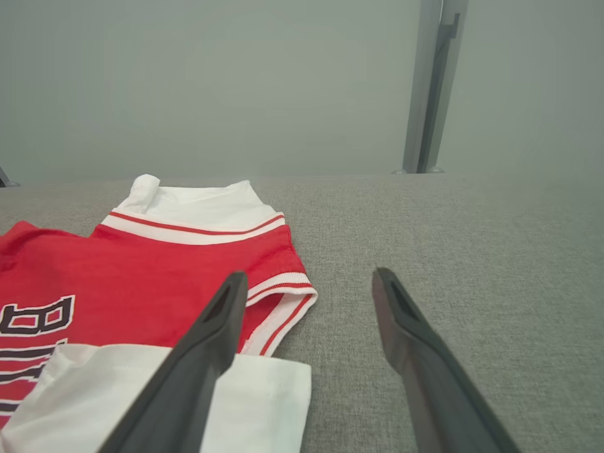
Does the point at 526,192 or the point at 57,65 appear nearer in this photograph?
the point at 526,192

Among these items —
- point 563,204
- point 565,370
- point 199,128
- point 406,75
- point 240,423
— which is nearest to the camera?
point 240,423

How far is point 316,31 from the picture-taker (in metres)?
0.521

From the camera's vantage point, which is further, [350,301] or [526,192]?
[526,192]

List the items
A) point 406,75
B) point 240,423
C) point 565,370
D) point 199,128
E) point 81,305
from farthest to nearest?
point 199,128 > point 406,75 > point 81,305 > point 565,370 > point 240,423

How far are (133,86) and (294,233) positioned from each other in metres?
0.527

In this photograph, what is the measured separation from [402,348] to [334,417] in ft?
0.268

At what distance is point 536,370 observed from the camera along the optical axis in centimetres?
15.0

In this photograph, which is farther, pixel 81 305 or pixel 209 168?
pixel 209 168

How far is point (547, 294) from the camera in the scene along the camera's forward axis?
0.191m

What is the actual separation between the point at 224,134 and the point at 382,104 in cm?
30.4

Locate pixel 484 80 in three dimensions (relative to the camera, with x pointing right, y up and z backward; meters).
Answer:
(0.308, 0.247, -0.534)

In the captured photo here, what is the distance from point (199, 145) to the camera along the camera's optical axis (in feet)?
2.120

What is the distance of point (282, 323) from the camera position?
0.169 meters

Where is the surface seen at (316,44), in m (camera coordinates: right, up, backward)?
(0.023, 0.298, -0.532)

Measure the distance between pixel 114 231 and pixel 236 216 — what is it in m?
0.093

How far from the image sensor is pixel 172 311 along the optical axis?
0.593 ft

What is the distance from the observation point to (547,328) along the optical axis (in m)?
0.170

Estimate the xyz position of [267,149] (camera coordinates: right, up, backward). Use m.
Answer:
(-0.069, 0.154, -0.637)

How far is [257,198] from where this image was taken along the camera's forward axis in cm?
30.2

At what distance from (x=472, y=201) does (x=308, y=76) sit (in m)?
0.386

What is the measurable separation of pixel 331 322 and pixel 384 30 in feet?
1.678

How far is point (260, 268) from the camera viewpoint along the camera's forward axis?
0.203 meters
